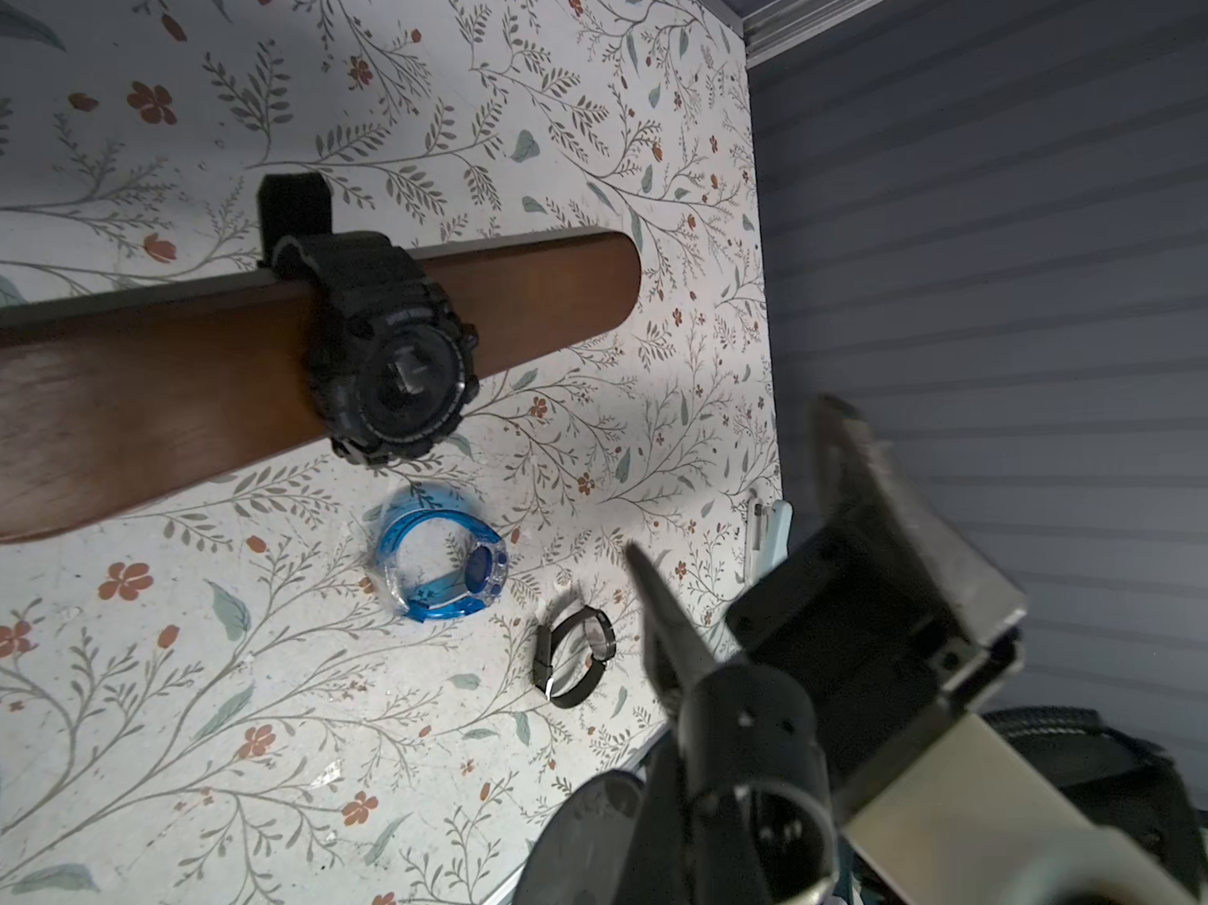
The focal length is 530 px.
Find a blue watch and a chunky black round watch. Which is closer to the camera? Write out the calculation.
Blue watch: pixel (452, 596), depth ≈ 35.7 cm
Chunky black round watch: pixel (394, 381), depth ≈ 16.6 cm
Compare the depths: 16.6 < 35.7
Closer: chunky black round watch
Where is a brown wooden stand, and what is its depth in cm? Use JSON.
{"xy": [86, 404], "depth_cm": 11.8}
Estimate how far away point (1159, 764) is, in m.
0.174
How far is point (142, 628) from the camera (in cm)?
23.7
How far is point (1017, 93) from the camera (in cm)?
58.5
